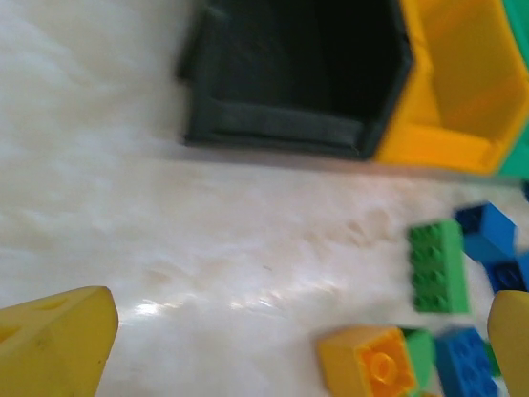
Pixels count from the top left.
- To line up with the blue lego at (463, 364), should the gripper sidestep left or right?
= right
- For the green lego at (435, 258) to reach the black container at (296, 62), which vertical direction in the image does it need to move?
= up
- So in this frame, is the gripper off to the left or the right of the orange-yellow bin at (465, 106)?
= left
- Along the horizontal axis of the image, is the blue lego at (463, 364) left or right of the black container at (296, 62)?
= right
